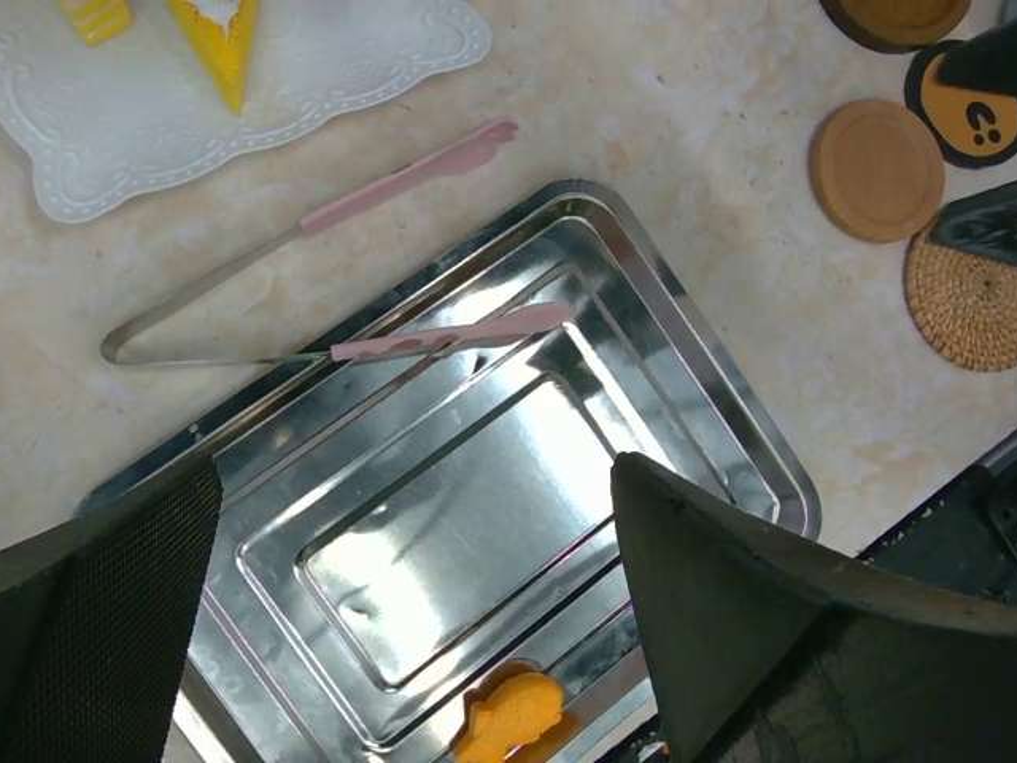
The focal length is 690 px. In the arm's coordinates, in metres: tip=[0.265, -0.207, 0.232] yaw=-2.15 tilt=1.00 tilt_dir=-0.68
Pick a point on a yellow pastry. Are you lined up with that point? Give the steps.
Yellow pastry: at (228, 46)
Going straight down, the gripper lands at: (352, 470)
Offset right in the picture ~ -0.067 m
Offset up in the picture ~ 0.203 m
Picture right, in the arm's axes = (cos(yaw), sin(yaw)) = (cos(-2.15), sin(-2.15)) = (-0.547, -0.837)
Picture up, in the arm's axes = (-sin(yaw), cos(yaw)) = (0.837, -0.547)
Move = offset right * picture right + offset up * picture up = -0.067 * (-0.547, -0.837) + 0.203 * (0.837, -0.547) = (0.207, -0.055) m
Target = tip + move = (0.265, -0.207) + (0.207, -0.055) = (0.472, -0.262) m
Distance to move = sqrt(0.207**2 + (-0.055)**2) = 0.214 m
Lined up (within 0.02 m)? 0.214 >= 0.02, so no
